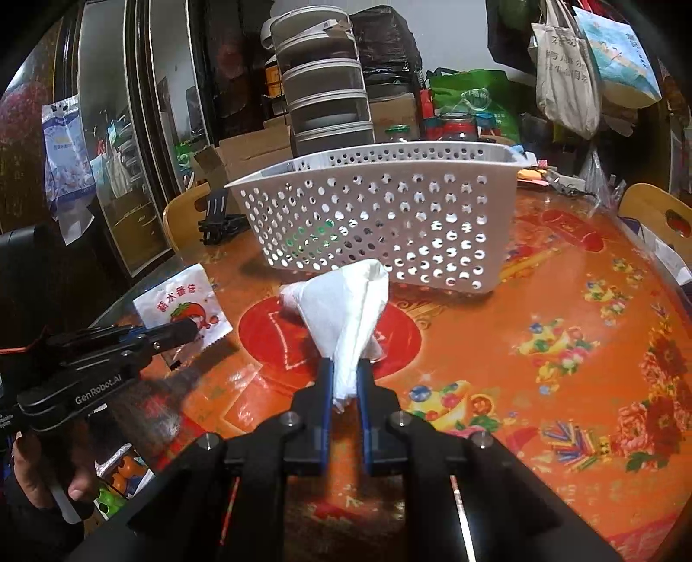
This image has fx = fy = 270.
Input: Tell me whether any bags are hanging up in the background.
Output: Yes, there are.
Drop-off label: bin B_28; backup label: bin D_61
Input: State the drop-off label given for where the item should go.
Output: Bin B_28
Input: Estimate, in the real 3D scene, the distance from the folded white tissue located at <346, 311> to point <209, 376>. Roughly is fine.
Output: 16 centimetres.
Input: I'd like the distance from the camera to the folded white tissue located at <346, 311>. Roughly is fine.
Output: 13 centimetres.
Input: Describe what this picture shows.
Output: Black gripper jaws hold a white cloth or tissue over a table with an orange floral covering, with a perforated white basket behind it, another gripper holding a small white packet on the left, and a cluttered room in the background.
Input: Estimate the distance between the camera and point <209, 376>. Roughly is fine.
Output: 21 centimetres.
